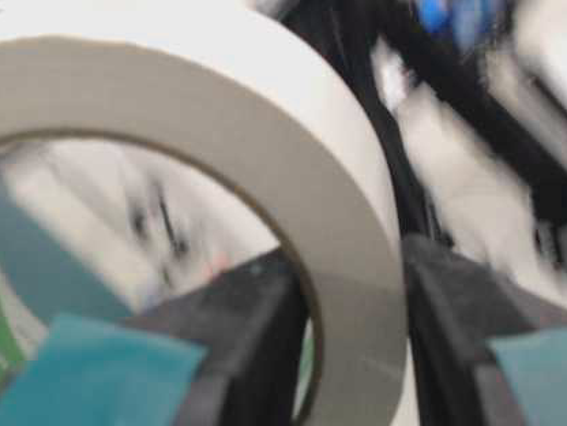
[request] So how far away from us is the spot at [360, 392] in this picture, in cm? Leave out the unit.
[reply] 13.8
[request] So how far away from us is the spot at [37, 101] in this picture, in cm? Leave out the unit.
[reply] 12.1
[request] So how far away from us is the spot at [375, 230] in this picture, in cm? Leave out the unit.
[reply] 12.6
[request] So how far away from us is the spot at [326, 359] in this picture, in cm? Leave out the unit.
[reply] 13.6
[request] So how far away from us is the spot at [303, 236] in this picture, in cm? Leave out the unit.
[reply] 12.7
[request] So how far away from us is the spot at [131, 71] in this picture, in cm? Leave out the unit.
[reply] 11.9
[request] Distance, the spot at [326, 359] to the spot at [37, 101], in cm? Leave out the unit.
[reply] 5.8
[request] What depth does the camera see the spot at [93, 67] at, in cm? Leave out the unit.
[reply] 11.9
